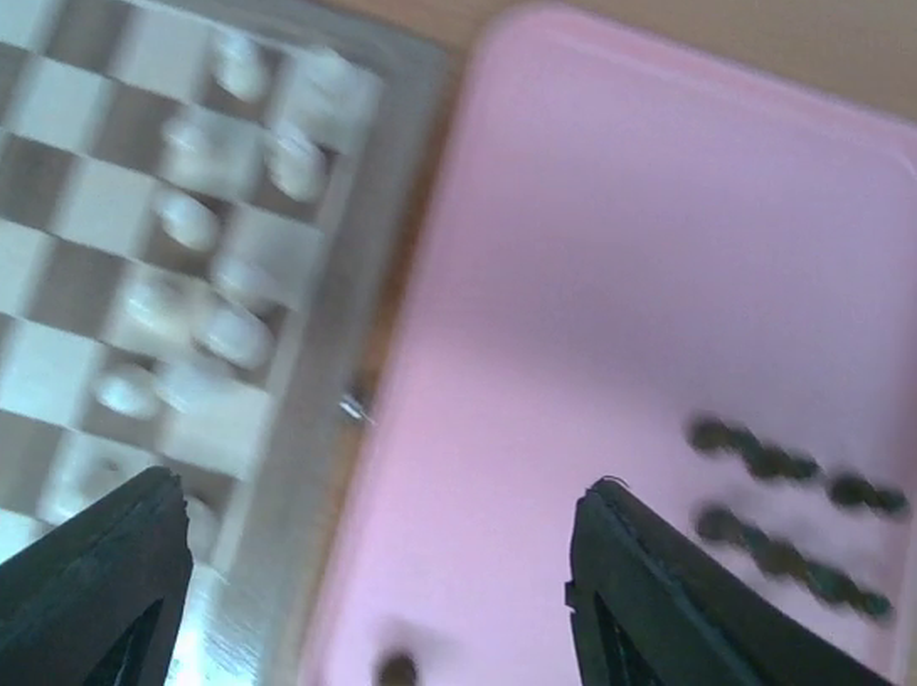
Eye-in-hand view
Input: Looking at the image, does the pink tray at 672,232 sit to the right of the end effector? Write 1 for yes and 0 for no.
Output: 1
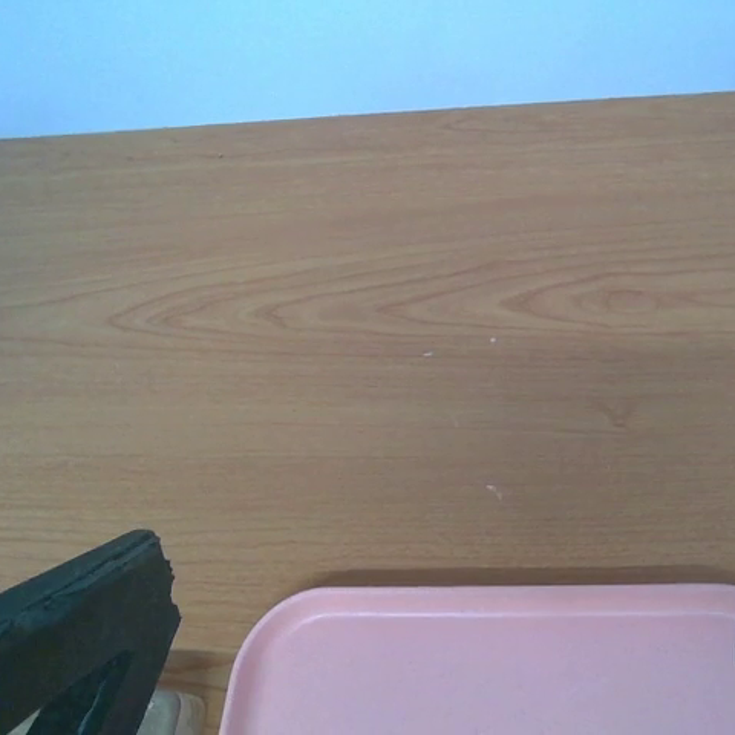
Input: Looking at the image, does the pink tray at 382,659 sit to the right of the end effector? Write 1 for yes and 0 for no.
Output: 0
